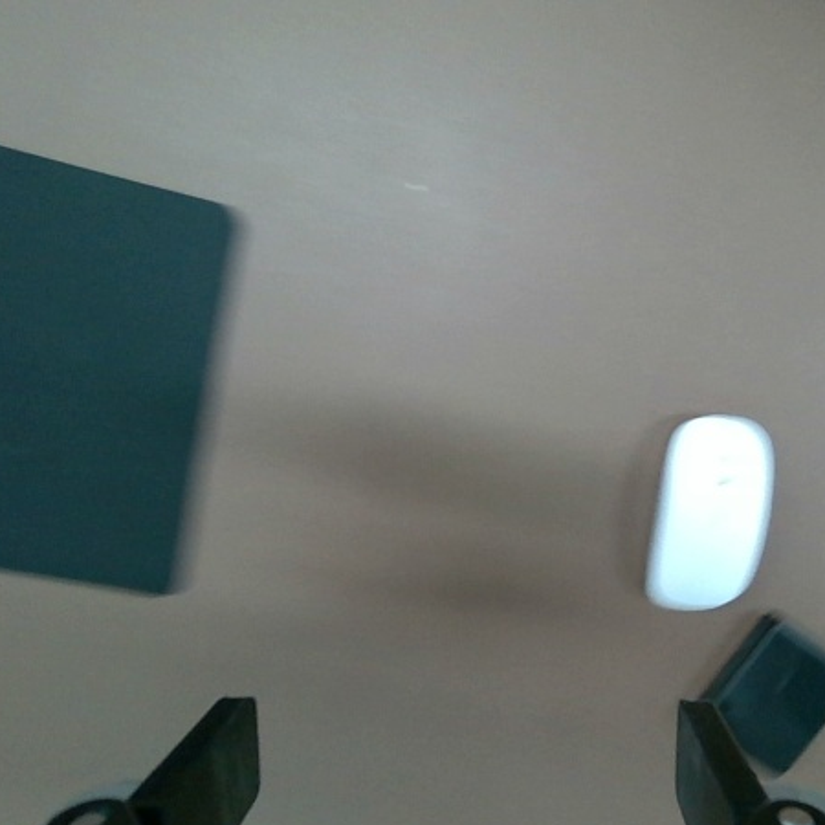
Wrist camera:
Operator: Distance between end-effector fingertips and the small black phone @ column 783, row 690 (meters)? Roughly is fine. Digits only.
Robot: 0.34
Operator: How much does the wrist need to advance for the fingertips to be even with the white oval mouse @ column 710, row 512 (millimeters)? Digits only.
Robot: 237
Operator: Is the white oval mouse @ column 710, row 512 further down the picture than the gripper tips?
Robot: no
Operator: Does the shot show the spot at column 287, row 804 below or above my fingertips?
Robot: below
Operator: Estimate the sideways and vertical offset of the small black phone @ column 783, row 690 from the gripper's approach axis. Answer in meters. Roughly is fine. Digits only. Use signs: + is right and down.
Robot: 0.18, 0.11
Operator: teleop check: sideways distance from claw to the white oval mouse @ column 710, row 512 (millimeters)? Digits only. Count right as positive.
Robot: 121
